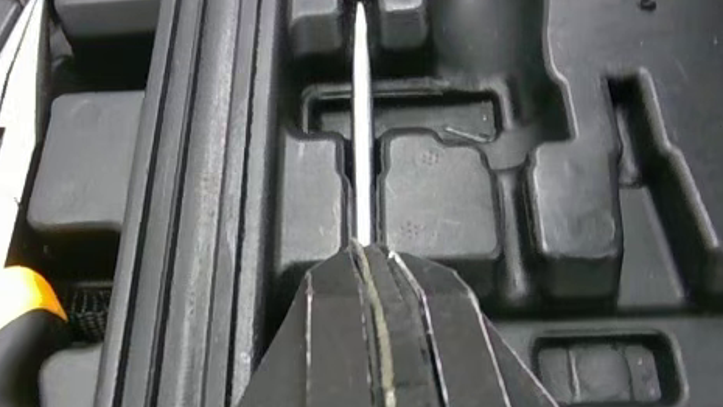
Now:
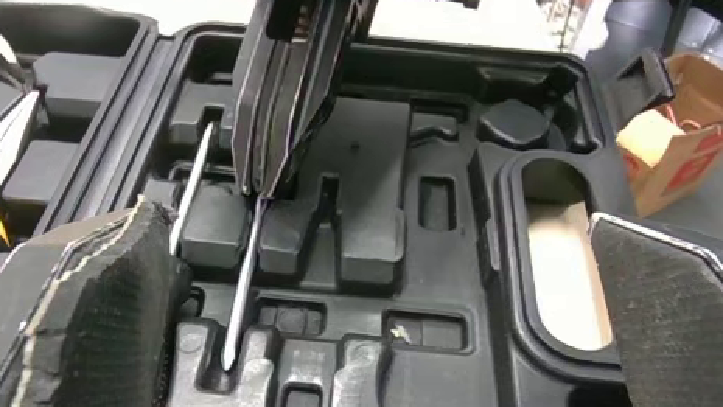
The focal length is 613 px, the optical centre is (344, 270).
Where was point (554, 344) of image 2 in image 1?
out of view
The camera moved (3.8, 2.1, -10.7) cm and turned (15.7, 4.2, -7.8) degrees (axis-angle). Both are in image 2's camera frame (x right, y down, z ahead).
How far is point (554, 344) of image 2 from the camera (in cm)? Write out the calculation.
Same point in image 1: out of view, so can't triangulate
Estimated depth ≈ 19.7 cm
